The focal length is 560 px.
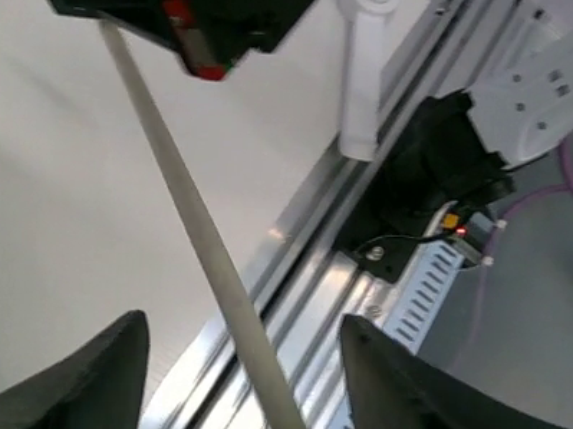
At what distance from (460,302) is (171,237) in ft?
0.92

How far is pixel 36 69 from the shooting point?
0.47 m

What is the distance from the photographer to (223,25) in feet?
0.37

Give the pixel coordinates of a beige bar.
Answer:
(184, 182)

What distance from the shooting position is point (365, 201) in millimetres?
529

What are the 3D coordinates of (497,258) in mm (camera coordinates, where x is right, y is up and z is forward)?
(212, -46, 572)

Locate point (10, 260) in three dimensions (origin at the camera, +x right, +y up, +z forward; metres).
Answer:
(-0.211, -0.035, 0.414)

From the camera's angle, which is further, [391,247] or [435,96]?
[435,96]

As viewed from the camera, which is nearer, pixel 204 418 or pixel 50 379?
pixel 50 379

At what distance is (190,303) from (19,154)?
182 mm

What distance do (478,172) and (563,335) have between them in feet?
0.85

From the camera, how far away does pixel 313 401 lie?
46.1 centimetres

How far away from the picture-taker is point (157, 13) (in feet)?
0.40

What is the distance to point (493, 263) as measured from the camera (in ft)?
1.86

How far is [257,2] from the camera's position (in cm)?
11.4

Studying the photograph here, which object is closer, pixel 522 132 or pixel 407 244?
pixel 522 132

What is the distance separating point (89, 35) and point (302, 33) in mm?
205

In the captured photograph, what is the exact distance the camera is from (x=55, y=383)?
0.305 ft
